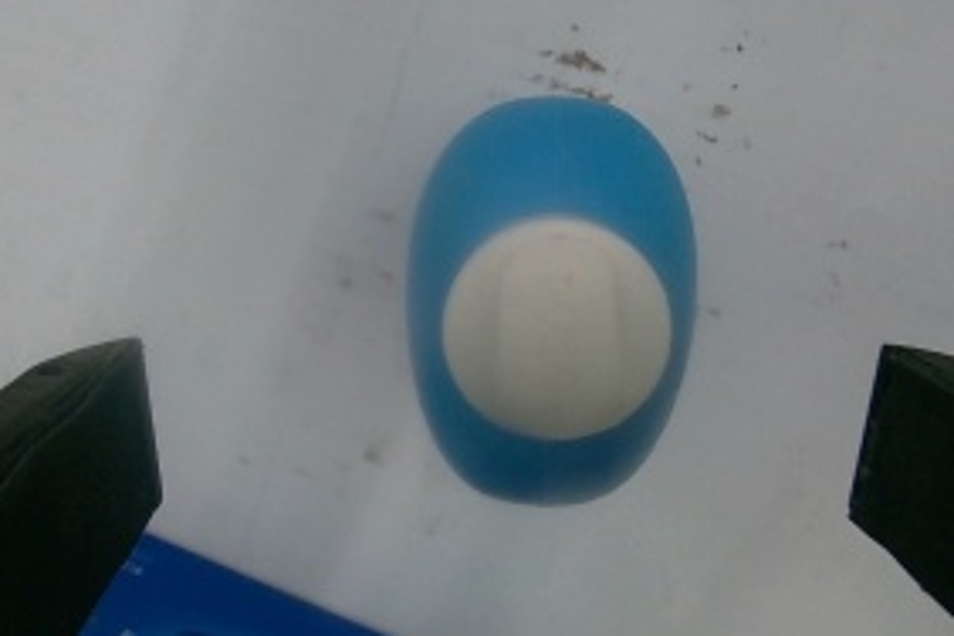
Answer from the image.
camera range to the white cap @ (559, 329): 9.7 cm
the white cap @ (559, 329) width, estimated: 3.2 cm
